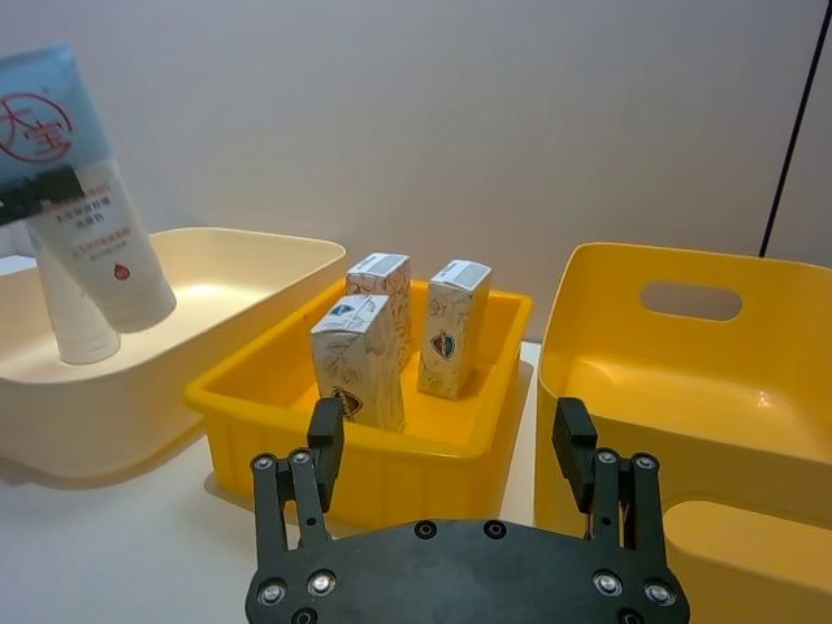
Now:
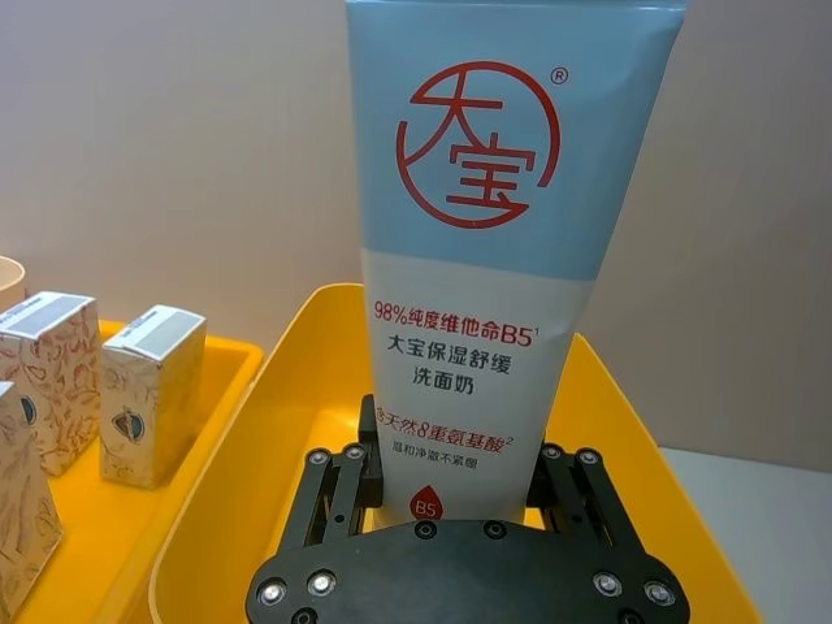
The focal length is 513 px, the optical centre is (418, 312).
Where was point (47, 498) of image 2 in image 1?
[400, 386]
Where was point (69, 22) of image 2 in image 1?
[386, 61]
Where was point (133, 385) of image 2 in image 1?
[449, 312]
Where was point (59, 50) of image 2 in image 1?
[377, 82]
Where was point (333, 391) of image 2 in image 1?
[586, 341]
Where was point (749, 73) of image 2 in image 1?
out of view
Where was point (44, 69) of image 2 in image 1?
[366, 98]
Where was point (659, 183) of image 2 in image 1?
out of view
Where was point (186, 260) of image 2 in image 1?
[459, 235]
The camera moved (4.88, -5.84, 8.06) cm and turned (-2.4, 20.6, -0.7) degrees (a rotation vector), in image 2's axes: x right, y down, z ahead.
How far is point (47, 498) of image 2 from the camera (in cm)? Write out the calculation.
Match in image 1: (400, 386)
Lens distortion: small
With the camera's turn undone = (400, 386) rotated by (2.4, -20.6, 0.7) degrees = (204, 368)
Parallax in x = 204 - 47 = 157 px
Pixels from centre = 204 - 418 = -214 px
Depth = (focal length × move right - pixels from centre × move ahead) / parallax = (513 × 4.88 - (-214) × 8.06) / 157 = (2503.44 - (-1724.84)) / 157 = 4228.28 / 157 = 26.9 cm
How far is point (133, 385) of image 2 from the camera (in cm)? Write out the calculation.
Match in image 1: (449, 312)
Lens distortion: small
With the camera's turn undone = (449, 312) rotated by (2.4, -20.6, 0.7) degrees = (260, 289)
Parallax in x = 260 - 133 = 127 px
Pixels from centre = 260 - 418 = -158 px
Depth = (focal length × move right - pixels from centre × move ahead) / parallax = (513 × 4.88 - (-158) × 8.06) / 127 = (2503.44 - (-1273.48)) / 127 = 3776.92 / 127 = 29.7 cm
